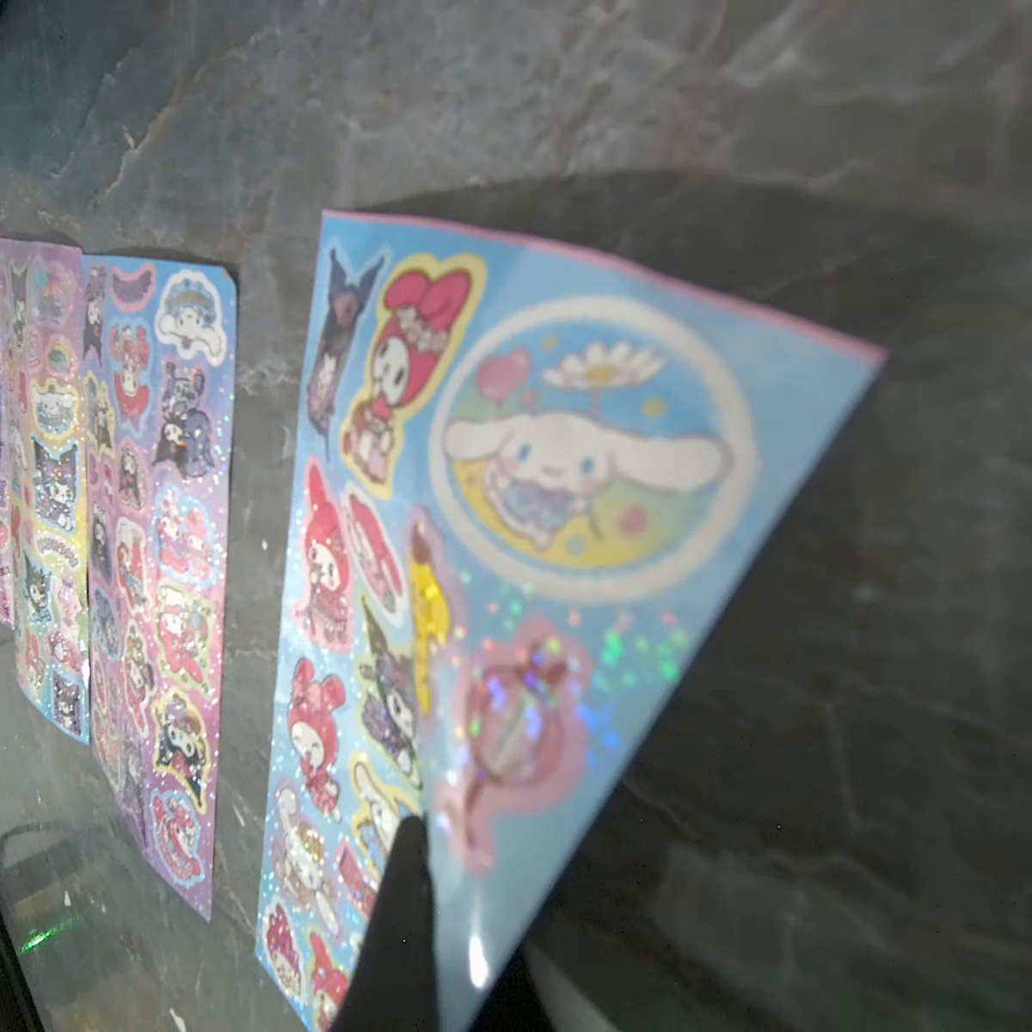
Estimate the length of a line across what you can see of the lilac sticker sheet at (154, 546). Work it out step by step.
Actual size ≈ 17.7 cm
Opposite edges: (149, 862), (159, 261)
Apparent size = √((159 - 149)² + (862 - 261)²) = 601 px
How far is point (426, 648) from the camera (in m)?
0.092
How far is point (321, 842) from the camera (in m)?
0.125
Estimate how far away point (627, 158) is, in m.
0.068
